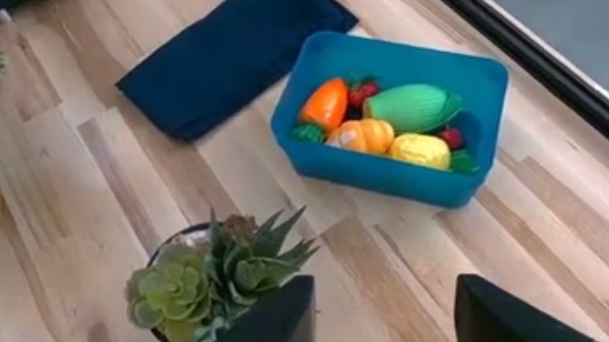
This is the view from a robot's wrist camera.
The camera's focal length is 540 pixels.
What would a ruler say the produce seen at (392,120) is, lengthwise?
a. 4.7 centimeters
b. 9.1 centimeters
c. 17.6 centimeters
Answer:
b
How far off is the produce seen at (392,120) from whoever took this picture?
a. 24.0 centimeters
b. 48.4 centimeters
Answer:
b
